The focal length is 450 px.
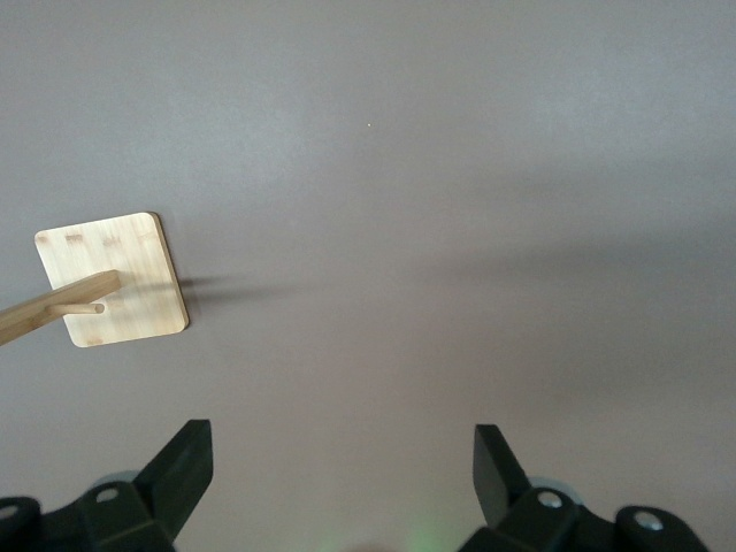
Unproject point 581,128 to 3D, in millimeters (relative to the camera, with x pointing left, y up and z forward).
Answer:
(-243, 177, 513)

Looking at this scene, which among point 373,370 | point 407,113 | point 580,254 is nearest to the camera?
point 407,113

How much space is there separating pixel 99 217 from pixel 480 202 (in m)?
0.47

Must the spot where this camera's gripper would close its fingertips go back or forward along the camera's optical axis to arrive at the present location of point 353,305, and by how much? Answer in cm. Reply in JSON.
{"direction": "forward", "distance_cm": 41.2}

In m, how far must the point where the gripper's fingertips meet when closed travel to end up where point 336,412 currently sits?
0.47

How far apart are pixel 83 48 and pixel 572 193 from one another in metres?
0.59

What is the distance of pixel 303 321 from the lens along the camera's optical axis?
58.4cm

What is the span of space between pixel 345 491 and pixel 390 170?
461 mm

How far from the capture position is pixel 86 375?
61.3 cm

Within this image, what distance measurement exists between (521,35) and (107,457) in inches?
30.79

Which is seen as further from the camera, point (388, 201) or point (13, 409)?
point (13, 409)

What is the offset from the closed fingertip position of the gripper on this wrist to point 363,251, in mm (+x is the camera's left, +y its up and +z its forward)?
(-1, 99, 393)

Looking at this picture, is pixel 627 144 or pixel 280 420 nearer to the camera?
pixel 627 144

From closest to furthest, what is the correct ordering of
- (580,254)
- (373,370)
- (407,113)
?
1. (407,113)
2. (580,254)
3. (373,370)

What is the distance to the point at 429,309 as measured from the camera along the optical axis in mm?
575

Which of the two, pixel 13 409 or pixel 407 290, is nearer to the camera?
pixel 407 290

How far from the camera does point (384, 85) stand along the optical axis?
507 mm

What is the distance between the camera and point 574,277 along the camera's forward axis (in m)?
0.56

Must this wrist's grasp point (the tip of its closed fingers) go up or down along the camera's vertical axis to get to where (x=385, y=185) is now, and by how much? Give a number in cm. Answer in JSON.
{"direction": "up", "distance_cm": 17.7}

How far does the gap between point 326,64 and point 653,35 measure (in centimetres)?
36.3

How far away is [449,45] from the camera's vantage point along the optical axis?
494 millimetres

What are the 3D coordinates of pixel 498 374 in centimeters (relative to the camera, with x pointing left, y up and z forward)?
(-17.0, -12.5, 59.6)

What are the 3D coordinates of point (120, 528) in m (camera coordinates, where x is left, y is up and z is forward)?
(0.054, -0.054, 0.096)

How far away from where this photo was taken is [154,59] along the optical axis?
1.657 ft

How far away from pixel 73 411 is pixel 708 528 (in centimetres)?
93.6

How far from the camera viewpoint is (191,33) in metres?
0.50

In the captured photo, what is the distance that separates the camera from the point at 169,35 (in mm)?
498
